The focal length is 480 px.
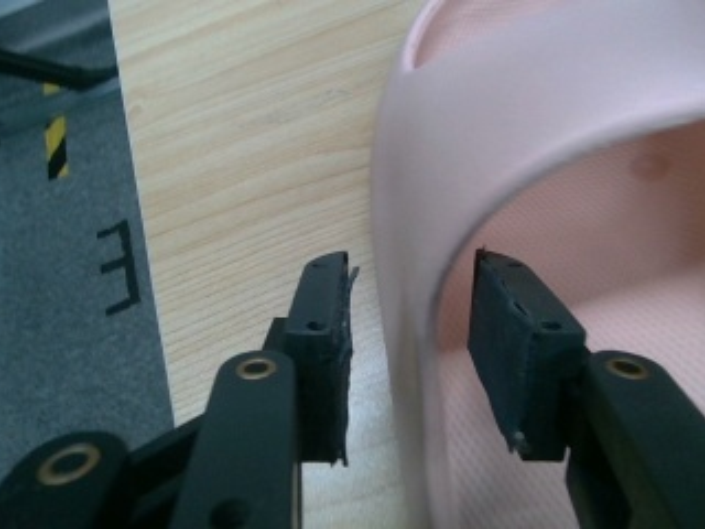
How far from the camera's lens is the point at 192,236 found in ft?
0.61

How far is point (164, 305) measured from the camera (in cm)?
17.6

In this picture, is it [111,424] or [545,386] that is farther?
[111,424]

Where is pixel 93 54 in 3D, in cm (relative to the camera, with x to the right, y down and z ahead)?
(-56.7, -46.1, 105.2)

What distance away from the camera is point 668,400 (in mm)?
62

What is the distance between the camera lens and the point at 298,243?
17.7 cm

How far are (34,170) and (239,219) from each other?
1.06 metres

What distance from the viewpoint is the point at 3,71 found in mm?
967

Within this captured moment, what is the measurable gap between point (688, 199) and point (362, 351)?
115mm

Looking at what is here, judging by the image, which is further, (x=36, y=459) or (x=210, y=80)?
(x=210, y=80)

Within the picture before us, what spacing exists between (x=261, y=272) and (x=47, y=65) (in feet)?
3.56

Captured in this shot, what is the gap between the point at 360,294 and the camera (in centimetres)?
16.4

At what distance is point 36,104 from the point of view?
3.617 feet

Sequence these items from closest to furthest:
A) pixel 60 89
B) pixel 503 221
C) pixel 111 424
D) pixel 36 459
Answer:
1. pixel 36 459
2. pixel 503 221
3. pixel 111 424
4. pixel 60 89

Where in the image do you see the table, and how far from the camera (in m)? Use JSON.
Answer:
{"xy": [234, 166], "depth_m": 0.197}

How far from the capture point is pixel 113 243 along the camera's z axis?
2.973ft

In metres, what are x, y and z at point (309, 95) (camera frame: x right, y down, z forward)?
(-0.018, -0.072, 0.206)

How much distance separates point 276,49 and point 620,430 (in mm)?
213
